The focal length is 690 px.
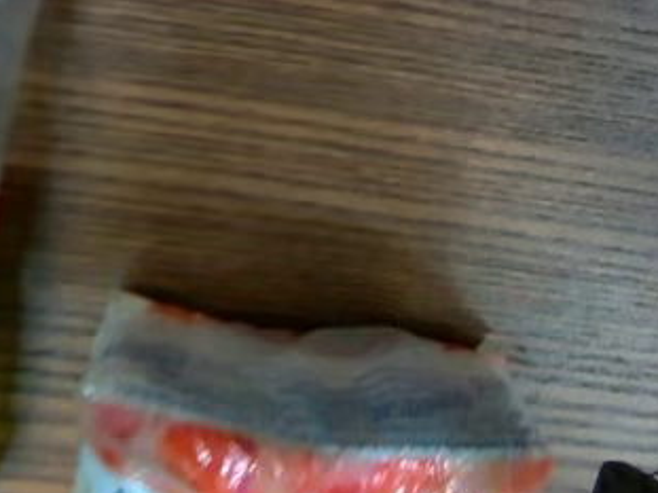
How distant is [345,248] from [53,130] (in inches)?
1.93

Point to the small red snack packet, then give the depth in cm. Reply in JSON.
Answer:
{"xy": [297, 466], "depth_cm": 9.5}

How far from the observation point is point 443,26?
0.318 ft

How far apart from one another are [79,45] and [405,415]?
71mm

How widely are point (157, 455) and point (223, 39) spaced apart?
0.06m

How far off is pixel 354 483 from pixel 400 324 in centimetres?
3.3

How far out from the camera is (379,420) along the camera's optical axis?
0.333ft

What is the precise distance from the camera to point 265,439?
94 mm

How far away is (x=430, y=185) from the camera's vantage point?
0.358 feet

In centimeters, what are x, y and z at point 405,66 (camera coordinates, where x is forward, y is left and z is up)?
(9.9, -1.1, 2.6)

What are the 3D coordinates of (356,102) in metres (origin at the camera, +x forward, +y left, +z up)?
(0.101, -0.004, 0.021)

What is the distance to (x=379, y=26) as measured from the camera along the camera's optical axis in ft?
0.31

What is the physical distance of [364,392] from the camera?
0.11 meters

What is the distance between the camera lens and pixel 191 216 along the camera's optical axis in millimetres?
107

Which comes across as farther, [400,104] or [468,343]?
[468,343]

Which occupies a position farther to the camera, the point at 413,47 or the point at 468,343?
the point at 468,343

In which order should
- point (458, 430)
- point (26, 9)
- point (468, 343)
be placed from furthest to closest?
1. point (468, 343)
2. point (458, 430)
3. point (26, 9)

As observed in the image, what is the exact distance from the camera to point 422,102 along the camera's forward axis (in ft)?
0.34
